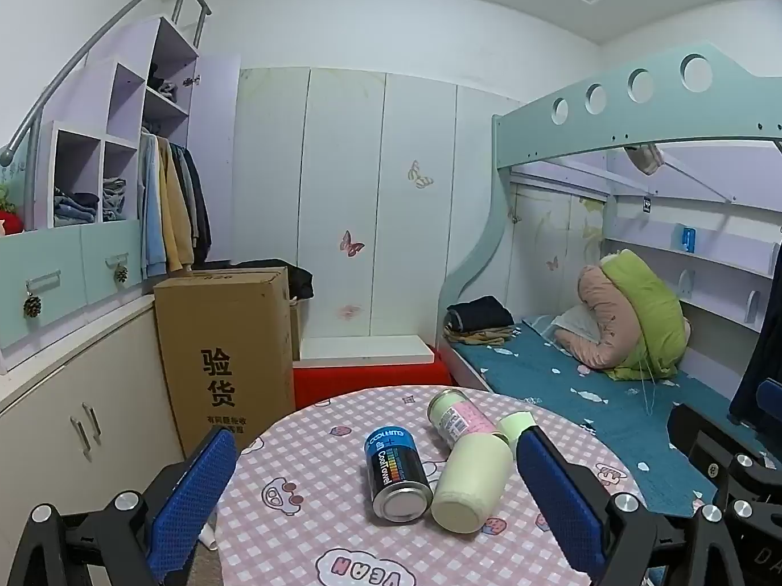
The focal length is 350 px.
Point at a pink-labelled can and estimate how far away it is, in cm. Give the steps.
Pixel: (457, 416)
Edges: (447, 443), (480, 410)
Size in the image = √((480 − 447)² + (443 − 410)²) = 47 px
Actual size ≈ 6.5 cm
Distance from the camera = focal length × actual size / size in the image = 350 × 6.5 / 47 = 48.4 cm
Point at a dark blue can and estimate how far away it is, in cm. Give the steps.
Pixel: (395, 473)
Edges: (368, 480), (424, 470)
Size in the image = √((424 − 368)² + (480 − 470)²) = 57 px
Actual size ≈ 6.3 cm
Distance from the camera = focal length × actual size / size in the image = 350 × 6.3 / 57 = 38.7 cm
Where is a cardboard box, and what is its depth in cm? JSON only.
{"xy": [226, 354], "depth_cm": 113.6}
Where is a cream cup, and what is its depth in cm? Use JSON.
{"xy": [472, 485], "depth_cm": 33.2}
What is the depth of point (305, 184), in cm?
168.0
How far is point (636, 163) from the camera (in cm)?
85.3
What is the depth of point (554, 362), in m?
1.56
